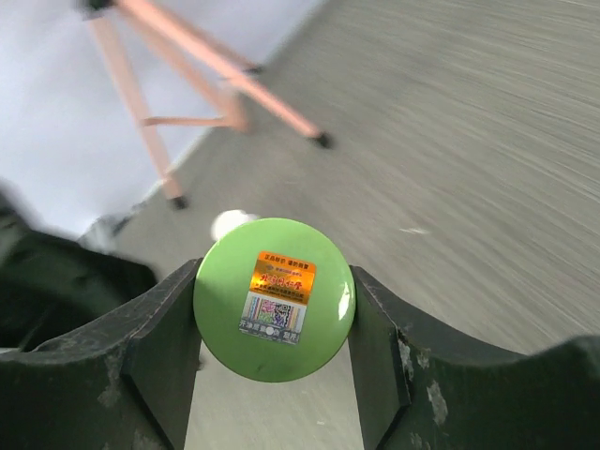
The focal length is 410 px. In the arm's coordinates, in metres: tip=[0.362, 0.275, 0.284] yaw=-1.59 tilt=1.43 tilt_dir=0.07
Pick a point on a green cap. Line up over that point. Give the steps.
Green cap: pixel (275, 280)
Going straight down, the gripper lands at: (273, 272)
Offset right in the image ≈ 0.014 m
Offset up in the image ≈ -0.013 m
Image right, in the arm's axes = (cos(yaw), sin(yaw)) = (cos(-1.59), sin(-1.59)) = (-0.019, -1.000)
Image up, in the arm's axes = (-sin(yaw), cos(yaw)) = (1.000, -0.019)
Move = offset right × image right + offset up × image up = 0.014 × (-0.019, -1.000) + (-0.013) × (1.000, -0.019) = (-0.013, -0.014) m
Goal = tip + move = (0.362, 0.275) + (-0.013, -0.014) = (0.349, 0.261) m
Distance to move = √((-0.013)² + (-0.014)²) = 0.019 m
Lined up before the move (within 0.02 m)? 0.019 < 0.02, so yes
